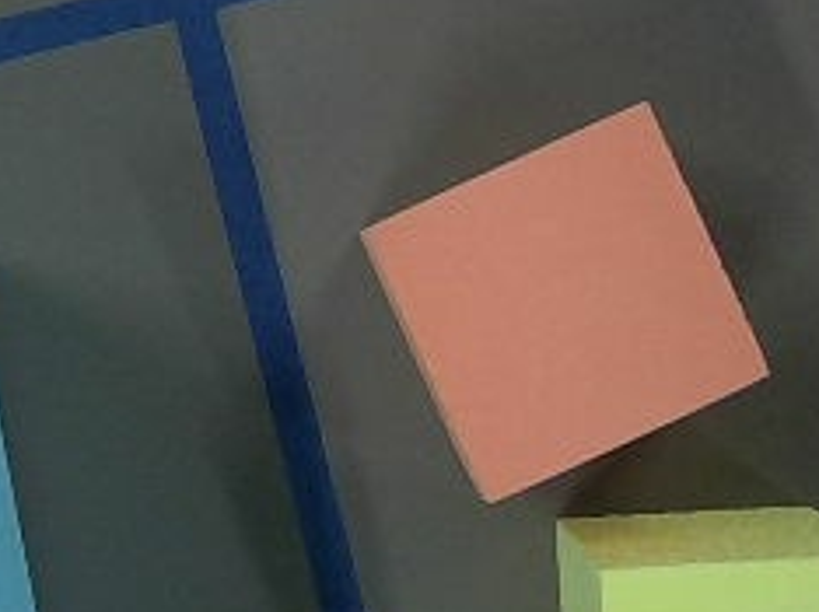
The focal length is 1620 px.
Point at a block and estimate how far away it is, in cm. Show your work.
Position in the image: (565, 302)
Edges: (420, 370), (709, 237)
Apparent size = sqrt((709 - 420)^2 + (370 - 237)^2) = 318 px
True size: about 6.4 cm
Depth = focal length * true size / apparent size = 1620 * 6.4 / 318 = 32.6 cm
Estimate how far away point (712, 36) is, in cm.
38.6
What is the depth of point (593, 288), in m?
0.327
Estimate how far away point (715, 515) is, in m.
0.380
